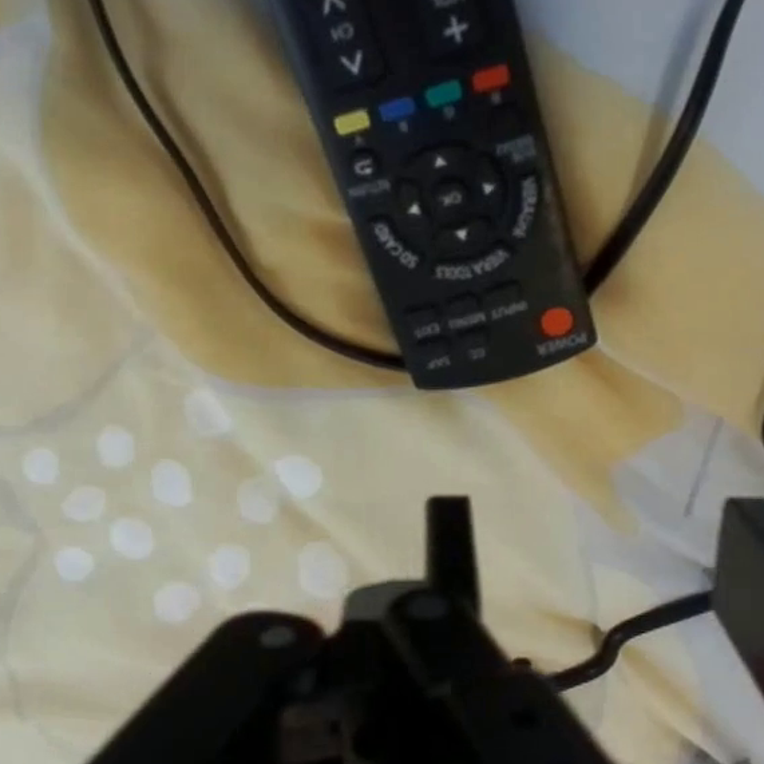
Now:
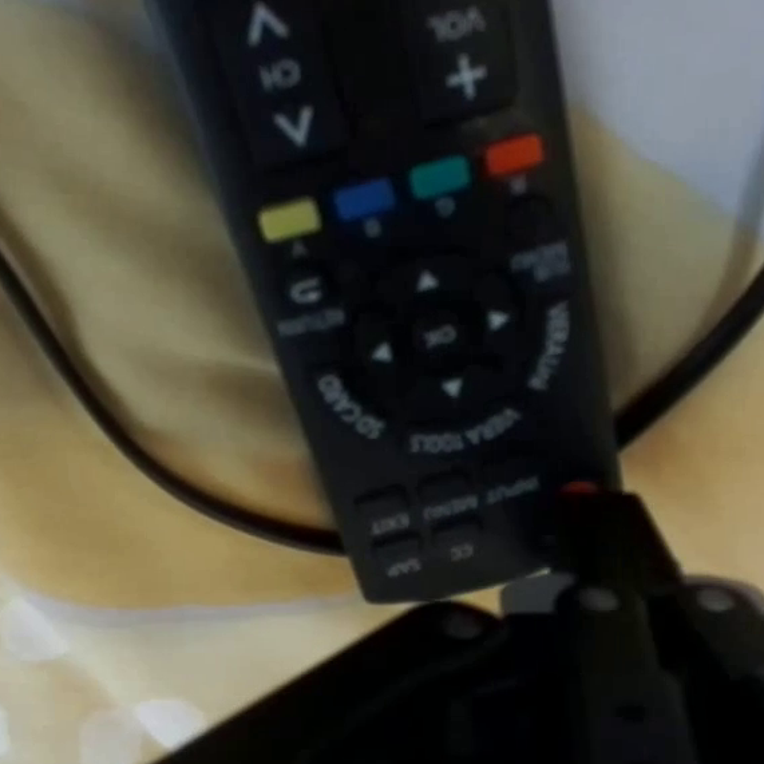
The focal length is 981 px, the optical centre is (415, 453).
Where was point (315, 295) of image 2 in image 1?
[369, 169]
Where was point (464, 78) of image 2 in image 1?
[454, 30]
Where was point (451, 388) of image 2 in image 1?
[461, 235]
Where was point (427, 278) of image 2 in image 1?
[440, 160]
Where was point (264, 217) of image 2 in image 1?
[336, 120]
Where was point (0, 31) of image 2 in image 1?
[183, 12]
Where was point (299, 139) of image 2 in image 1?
[355, 71]
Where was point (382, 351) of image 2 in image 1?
[414, 208]
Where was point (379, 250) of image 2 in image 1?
[408, 141]
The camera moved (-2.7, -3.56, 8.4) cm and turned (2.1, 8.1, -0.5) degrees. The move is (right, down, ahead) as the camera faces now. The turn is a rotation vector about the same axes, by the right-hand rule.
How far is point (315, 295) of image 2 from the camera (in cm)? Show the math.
In image 1: (369, 169)
Lens distortion: small
Corrected for the turn = (369, 169) rotated by (-2.1, -8.1, 0.5) degrees = (232, 202)
Parallax in y = 202 − 295 = -93 px
Pixels from centre = 202 − 453 = -251 px
Depth = (focal length × move down − pixels from centre × move ahead) / parallax = (981 × (-3.56) − (-251) × 8.4) / (-93) = (-3492.36 − (-2108.4)) / (-93) = -1383.96 / (-93) = 14.9 cm
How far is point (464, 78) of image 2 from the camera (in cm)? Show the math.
In image 1: (454, 30)
Lens distortion: small
Corrected for the turn = (454, 30) rotated by (-2.1, -8.1, 0.5) degrees = (319, 70)
Parallax in x = 319 − 464 = -145 px
Pixels from centre = 319 − 415 = -96 px
Depth = (focal length × move right − pixels from centre × move ahead) / parallax = (981 × (-2.7) − (-96) × 8.4) / (-145) = (-2648.7 − (-806.4)) / (-145) = -1842.3 / (-145) = 12.7 cm
